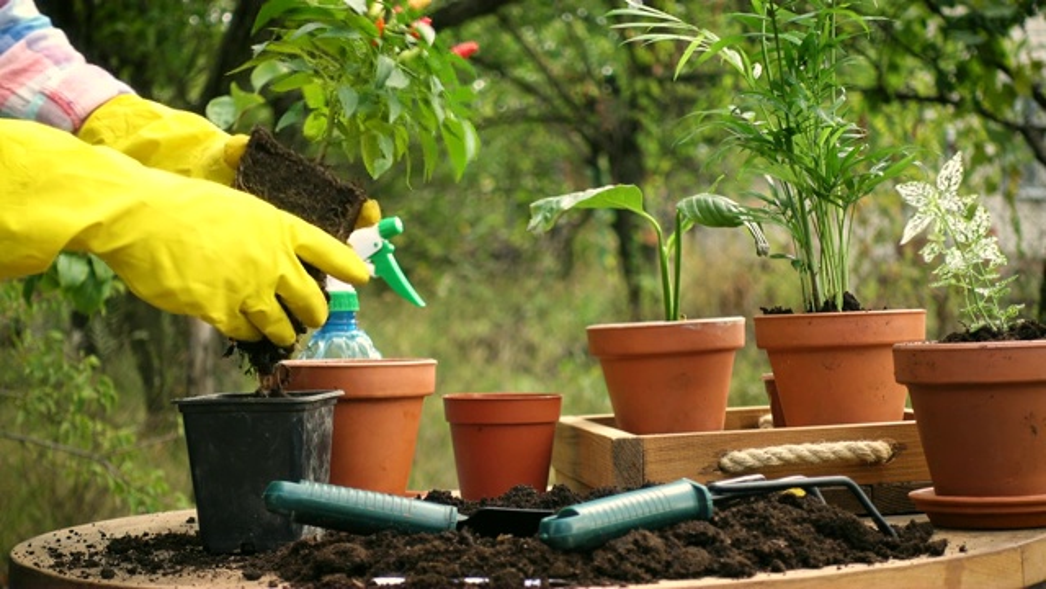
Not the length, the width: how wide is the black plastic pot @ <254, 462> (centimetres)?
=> 12.5 cm, roughly.
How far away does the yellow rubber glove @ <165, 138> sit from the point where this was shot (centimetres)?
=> The camera is 170.8 cm from the yellow rubber glove @ <165, 138>.
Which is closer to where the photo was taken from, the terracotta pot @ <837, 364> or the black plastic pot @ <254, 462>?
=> The black plastic pot is nearer the lens.
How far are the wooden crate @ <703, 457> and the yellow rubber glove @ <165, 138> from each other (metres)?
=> Looks like 0.553 m.
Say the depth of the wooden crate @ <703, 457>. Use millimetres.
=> Close to 1567 mm.
